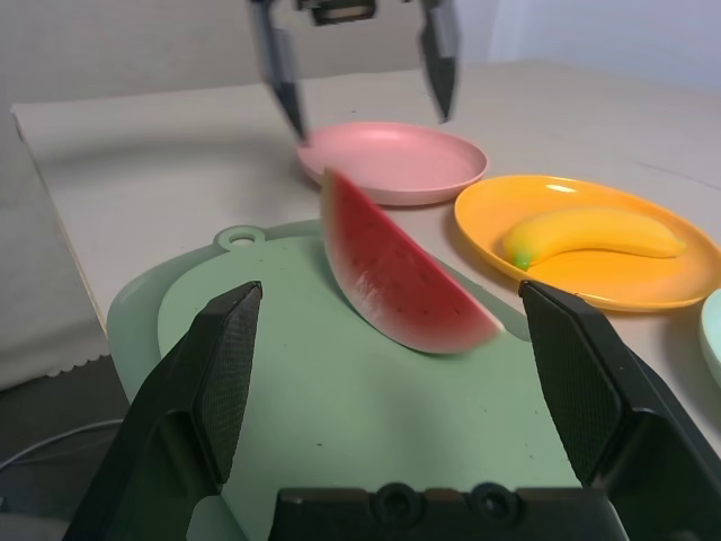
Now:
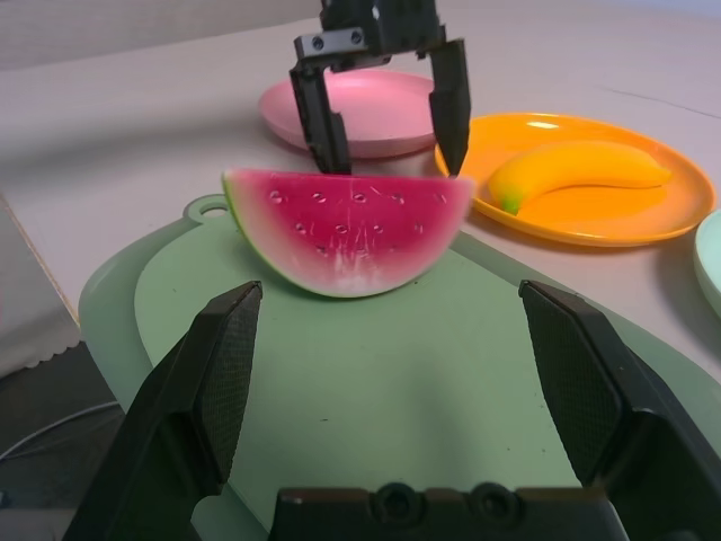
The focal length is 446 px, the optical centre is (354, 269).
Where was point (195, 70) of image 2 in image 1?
[242, 112]
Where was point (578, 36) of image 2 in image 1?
[608, 108]
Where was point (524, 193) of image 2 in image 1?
[536, 250]
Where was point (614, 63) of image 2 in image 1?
[641, 136]
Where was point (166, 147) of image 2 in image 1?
[206, 179]
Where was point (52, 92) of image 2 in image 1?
[112, 122]
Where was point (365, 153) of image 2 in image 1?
[387, 200]
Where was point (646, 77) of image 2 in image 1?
[671, 152]
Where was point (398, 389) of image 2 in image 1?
[392, 424]
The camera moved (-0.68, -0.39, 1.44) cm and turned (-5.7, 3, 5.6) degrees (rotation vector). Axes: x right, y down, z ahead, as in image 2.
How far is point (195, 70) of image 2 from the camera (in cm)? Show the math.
Same point in image 1: (242, 112)
Lens distortion: small
With the camera's turn undone = (242, 112) rotated by (5.7, -3, -5.6) degrees = (194, 71)
Shift in x = 194 - 195 = -1 px, too small to triangulate
Estimated depth ≈ 55.1 cm
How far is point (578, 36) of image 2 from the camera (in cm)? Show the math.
Same point in image 1: (608, 108)
Lens distortion: small
With the camera's turn undone = (608, 108) rotated by (5.7, -3, -5.6) degrees = (569, 37)
Shift in x = 569 - 578 = -9 px, too small to triangulate
Estimated depth ≈ 69.4 cm
